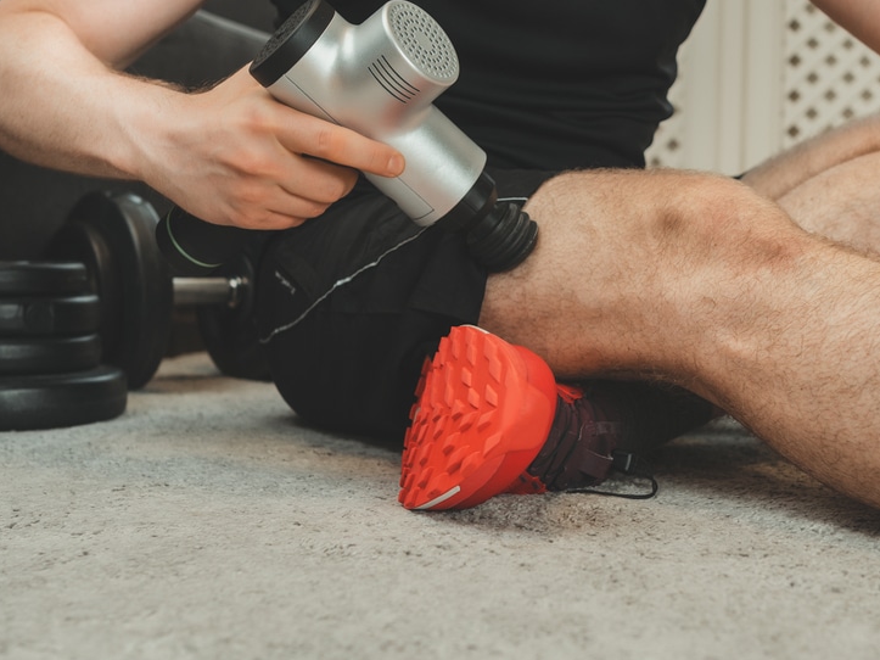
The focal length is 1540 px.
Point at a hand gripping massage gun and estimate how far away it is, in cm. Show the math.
Pixel: (380, 110)
Opposite edges: (252, 73), (537, 227)
Size in the image = √((537 - 252)² + (227 - 73)²) = 324 px
Physical size ≈ 20.0 cm
Distance from the camera = focal length × physical size / size in the image = 1540 × 20.0 / 324 = 95.1 cm
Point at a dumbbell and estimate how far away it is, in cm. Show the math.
Pixel: (153, 291)
Opposite edges: (66, 218), (268, 379)
Size in the image = √((268 - 66)² + (379 - 218)²) = 258 px
Physical size ≈ 25.2 cm
Distance from the camera = focal length × physical size / size in the image = 1540 × 25.2 / 258 = 150.4 cm
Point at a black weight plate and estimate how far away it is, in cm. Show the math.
Pixel: (132, 280)
Opposite edges: (117, 195), (151, 378)
Size in the image = √((151 - 117)² + (378 - 195)²) = 186 px
Physical size ≈ 17.9 cm
Distance from the camera = focal length × physical size / size in the image = 1540 × 17.9 / 186 = 148.2 cm
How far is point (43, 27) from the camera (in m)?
1.12
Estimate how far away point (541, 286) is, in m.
1.08
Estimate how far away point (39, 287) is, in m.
1.35
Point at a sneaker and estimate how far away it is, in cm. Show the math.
Pixel: (498, 429)
Opposite edges: (410, 426), (620, 431)
Size in the image = √((620 - 410)² + (431 - 426)²) = 210 px
Physical size ≈ 13.4 cm
Distance from the camera = focal length × physical size / size in the image = 1540 × 13.4 / 210 = 98.3 cm
